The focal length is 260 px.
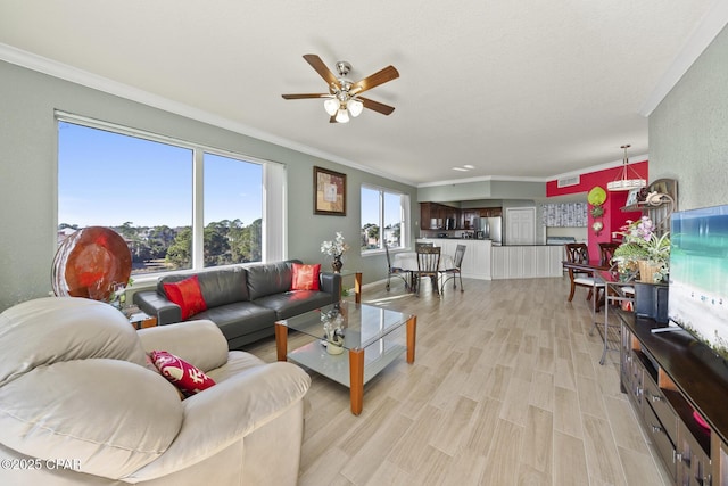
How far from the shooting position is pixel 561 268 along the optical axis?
6.70 m

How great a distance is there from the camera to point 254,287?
3.26 m

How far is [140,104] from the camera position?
2629 mm

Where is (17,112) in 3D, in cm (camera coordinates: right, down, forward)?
(-268, -101, 204)

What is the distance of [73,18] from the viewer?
169 cm

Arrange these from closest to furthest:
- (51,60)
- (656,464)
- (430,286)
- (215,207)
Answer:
(656,464)
(51,60)
(215,207)
(430,286)

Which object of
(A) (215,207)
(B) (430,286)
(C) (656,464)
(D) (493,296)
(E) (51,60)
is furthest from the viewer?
(B) (430,286)

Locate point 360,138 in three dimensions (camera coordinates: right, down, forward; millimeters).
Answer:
(-58, -1529, 3857)

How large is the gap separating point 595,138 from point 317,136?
3.96 meters

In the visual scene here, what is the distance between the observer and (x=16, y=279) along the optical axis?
2.06 m

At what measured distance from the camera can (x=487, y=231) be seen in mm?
8055

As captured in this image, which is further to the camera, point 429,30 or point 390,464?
point 429,30

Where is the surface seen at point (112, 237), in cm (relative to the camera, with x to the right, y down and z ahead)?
(-146, -3, 153)

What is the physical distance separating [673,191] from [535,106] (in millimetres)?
1426

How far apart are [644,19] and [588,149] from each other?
327cm

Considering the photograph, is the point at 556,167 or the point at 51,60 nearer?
the point at 51,60

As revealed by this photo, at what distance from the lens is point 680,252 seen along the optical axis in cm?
147

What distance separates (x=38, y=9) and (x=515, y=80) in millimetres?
3403

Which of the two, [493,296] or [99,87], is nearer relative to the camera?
[99,87]

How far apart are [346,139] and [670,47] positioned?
3184mm

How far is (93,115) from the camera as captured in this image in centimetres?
238

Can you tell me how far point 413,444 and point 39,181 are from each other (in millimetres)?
3425

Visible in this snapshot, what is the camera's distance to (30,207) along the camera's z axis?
2111mm
